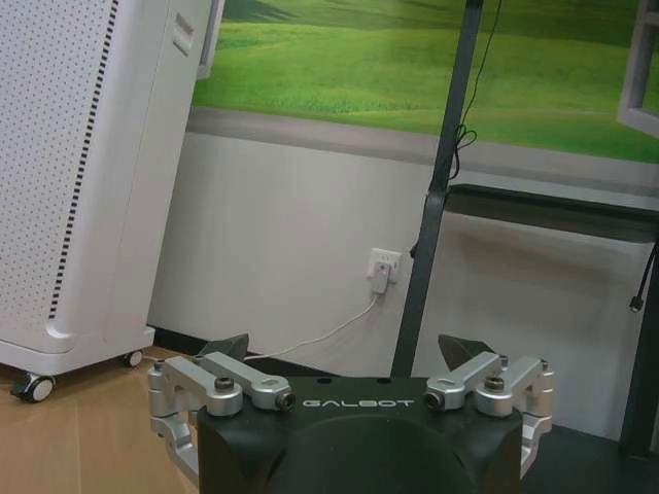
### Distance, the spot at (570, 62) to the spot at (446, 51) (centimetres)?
Approx. 31.6 centimetres

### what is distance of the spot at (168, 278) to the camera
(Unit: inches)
Approx. 49.3 inches

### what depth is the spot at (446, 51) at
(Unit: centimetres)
Approx. 110.0 centimetres

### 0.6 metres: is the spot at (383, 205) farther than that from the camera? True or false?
True

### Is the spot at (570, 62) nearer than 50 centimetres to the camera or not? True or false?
False

